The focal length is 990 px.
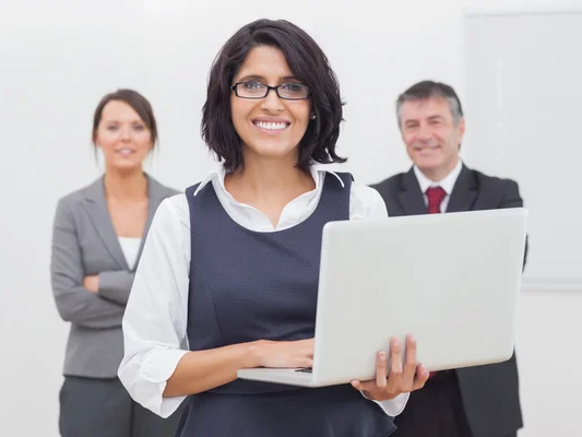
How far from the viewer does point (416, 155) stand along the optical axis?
3582 mm

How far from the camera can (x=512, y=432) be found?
3.30 m

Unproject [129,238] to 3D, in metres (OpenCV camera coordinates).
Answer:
(-0.58, 0.07, 3.59)

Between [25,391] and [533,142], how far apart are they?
2822 mm

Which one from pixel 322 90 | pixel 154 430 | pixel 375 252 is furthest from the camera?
pixel 154 430

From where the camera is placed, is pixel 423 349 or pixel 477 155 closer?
pixel 423 349

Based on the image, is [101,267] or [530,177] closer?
[101,267]

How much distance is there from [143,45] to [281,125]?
340cm

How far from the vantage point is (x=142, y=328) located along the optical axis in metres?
1.82

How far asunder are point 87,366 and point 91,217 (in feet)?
1.77

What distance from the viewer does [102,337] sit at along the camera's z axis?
3.47 metres

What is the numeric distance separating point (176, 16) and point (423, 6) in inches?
49.5

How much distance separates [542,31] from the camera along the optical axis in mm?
4664

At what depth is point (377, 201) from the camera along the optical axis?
6.45ft

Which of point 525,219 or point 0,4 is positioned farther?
point 0,4

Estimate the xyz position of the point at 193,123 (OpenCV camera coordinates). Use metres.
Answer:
(-0.50, -0.48, 5.09)

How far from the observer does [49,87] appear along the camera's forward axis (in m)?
5.04

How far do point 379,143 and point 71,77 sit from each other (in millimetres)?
1604

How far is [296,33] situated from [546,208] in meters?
3.05

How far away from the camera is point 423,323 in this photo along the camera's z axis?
1.66 meters

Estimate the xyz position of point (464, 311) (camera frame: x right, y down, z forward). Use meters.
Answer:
(0.30, 0.16, 1.71)

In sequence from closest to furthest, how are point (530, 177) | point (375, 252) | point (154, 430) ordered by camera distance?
point (375, 252) → point (154, 430) → point (530, 177)

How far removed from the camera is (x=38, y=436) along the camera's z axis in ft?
16.7
